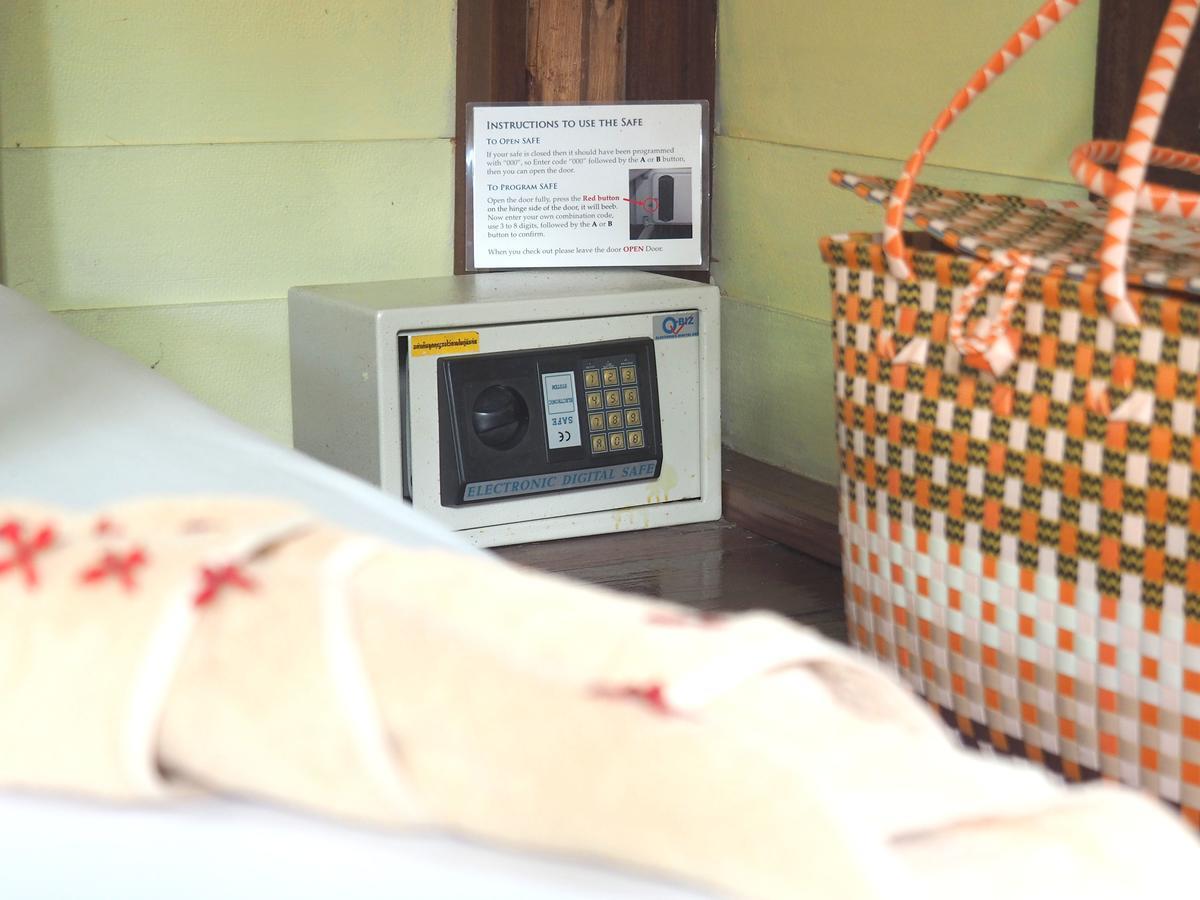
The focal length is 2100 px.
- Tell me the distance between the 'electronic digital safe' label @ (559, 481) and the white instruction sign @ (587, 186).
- 0.30 metres.
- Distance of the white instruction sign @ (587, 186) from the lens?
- 1.93 metres.
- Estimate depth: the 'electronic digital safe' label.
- 1.80 metres.
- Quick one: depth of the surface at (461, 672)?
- 0.91 metres.
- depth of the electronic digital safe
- 1.77 metres.
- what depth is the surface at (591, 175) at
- 1.93 metres.
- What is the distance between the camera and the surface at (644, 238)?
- 1.95 metres.
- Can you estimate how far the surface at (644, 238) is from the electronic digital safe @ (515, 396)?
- 0.26 metres.
